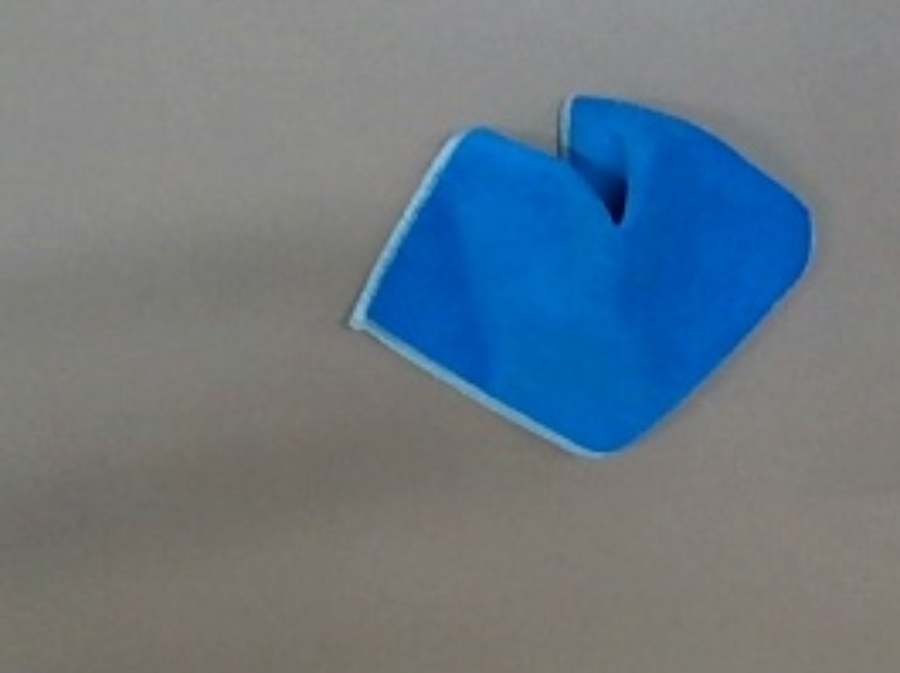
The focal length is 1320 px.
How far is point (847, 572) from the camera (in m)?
0.68
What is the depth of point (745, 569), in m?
0.68
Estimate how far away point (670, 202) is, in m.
0.61
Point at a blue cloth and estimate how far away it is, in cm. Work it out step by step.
Position in the image: (572, 287)
Opposite edges: (429, 171), (735, 348)
Apparent size = √((735 − 429)² + (348 − 171)²) = 354 px
Physical size ≈ 17.0 cm
Distance = focal length × physical size ÷ apparent size = 1320 × 17.0 ÷ 354 = 63.4 cm
